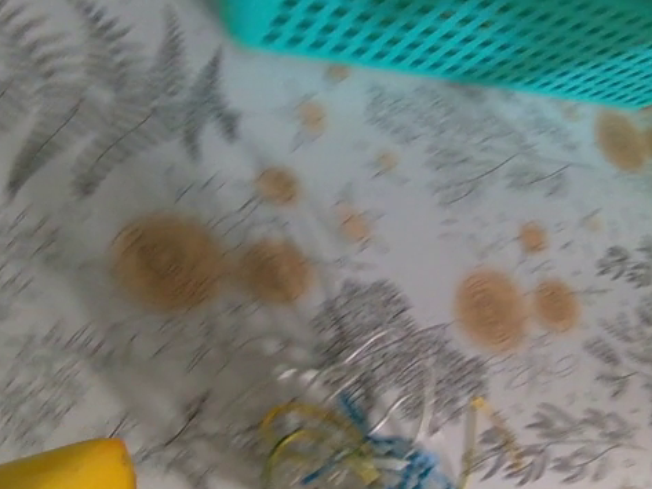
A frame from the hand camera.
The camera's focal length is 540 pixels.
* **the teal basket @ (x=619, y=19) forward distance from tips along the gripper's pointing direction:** 19.1 cm.
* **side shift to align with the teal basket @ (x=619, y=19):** Right 10.0 cm.
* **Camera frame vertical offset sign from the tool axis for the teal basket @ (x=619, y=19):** Up.
